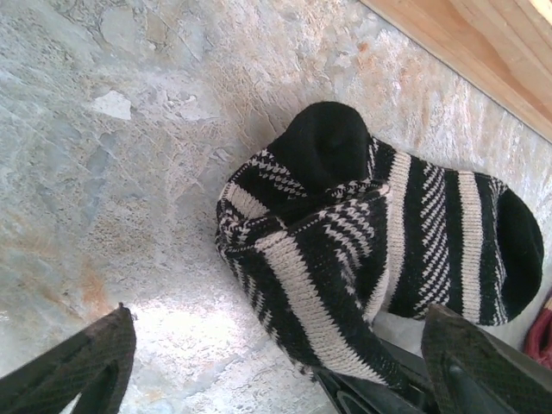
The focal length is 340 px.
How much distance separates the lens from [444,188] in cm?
16.4

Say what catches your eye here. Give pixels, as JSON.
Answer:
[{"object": "black-and-white striped sock", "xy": [379, 233]}]

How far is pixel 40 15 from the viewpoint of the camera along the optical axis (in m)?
0.096

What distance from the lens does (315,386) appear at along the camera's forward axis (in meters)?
0.165

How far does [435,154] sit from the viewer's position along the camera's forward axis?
0.179 m

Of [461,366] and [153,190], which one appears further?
[153,190]

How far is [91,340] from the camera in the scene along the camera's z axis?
0.074m

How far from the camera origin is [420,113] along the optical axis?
0.556 feet

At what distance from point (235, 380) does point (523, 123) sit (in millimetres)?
225

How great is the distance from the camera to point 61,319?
0.111 meters

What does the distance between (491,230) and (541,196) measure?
0.099 metres

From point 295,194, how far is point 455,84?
0.404 ft

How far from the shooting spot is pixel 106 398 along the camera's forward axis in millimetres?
81

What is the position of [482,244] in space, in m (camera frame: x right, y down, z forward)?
(0.105, 0.018, 0.169)

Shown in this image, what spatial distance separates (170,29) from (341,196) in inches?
3.12

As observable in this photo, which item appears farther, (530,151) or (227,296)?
(530,151)

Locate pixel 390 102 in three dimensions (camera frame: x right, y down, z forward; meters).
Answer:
(0.055, -0.050, 0.159)

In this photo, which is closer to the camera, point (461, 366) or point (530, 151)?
point (461, 366)
